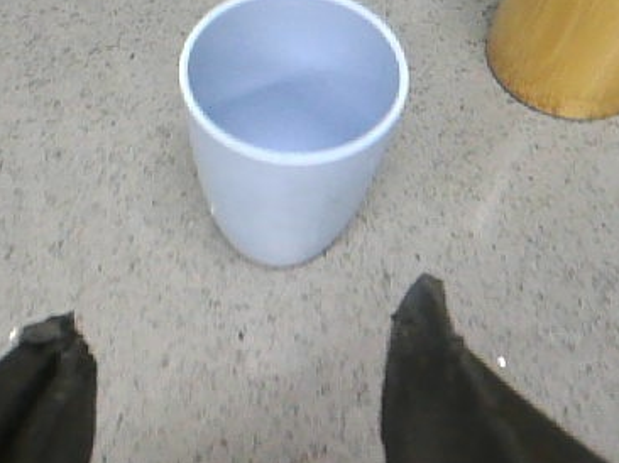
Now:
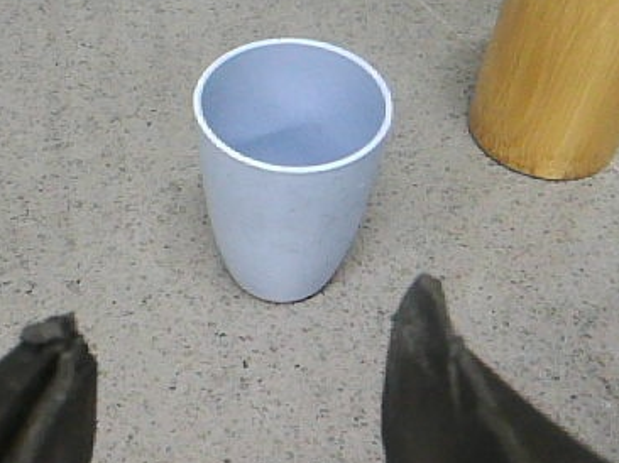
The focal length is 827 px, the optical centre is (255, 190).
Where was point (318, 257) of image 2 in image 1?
[321, 229]
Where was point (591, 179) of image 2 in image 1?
[618, 118]
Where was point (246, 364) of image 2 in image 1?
[242, 335]
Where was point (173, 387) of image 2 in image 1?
[165, 362]
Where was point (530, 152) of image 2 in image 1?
[554, 92]
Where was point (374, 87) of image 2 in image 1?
[387, 49]
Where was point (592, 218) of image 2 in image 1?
[617, 164]
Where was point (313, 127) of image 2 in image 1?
[316, 79]
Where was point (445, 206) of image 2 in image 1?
[458, 152]
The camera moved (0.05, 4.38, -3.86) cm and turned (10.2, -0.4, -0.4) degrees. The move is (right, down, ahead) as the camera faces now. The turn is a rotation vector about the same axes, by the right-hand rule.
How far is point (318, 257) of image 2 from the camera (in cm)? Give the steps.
Same point in image 1: (321, 229)
Lens distortion: small
Without the rotation = (321, 229) rotated by (-10.2, 0.4, 0.4) degrees = (328, 380)
Disparity in y = 380 - 257 = 123 px
Pixels from centre = 380 - 190 = 190 px
Depth = (focal length * move down - pixels from centre * move ahead) / disparity = (827 * 4.38 - 190 * (-3.86)) / 123 = (3622.26 - (-733.4)) / 123 = 4355.66 / 123 = 35.4 cm
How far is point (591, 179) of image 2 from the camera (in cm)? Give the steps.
Same point in image 1: (618, 118)
Lens distortion: small
Without the rotation = (618, 118) rotated by (-10.2, 0.4, 0.4) degrees = (625, 268)
Disparity in y = 268 - 179 = 89 px
Pixels from centre = 268 - 190 = 78 px
Depth = (focal length * move down - pixels from centre * move ahead) / disparity = (827 * 4.38 - 78 * (-3.86)) / 89 = (3622.26 - (-301.08)) / 89 = 3923.34 / 89 = 44.1 cm
